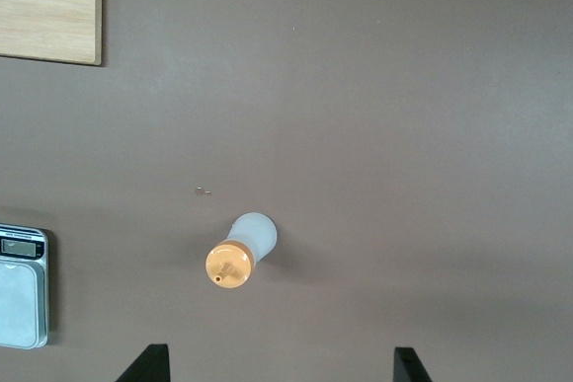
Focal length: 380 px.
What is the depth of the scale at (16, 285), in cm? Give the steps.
Actual size ≈ 19.8 cm
Edges: (20, 226), (20, 347)
Size in the image = 347 − 226 = 121 px
Depth = focal length × actual size / size in the image = 380 × 19.8 / 121 = 62.2 cm
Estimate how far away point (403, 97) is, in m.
0.55
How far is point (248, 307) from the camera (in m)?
0.62
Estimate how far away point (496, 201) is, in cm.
56.9
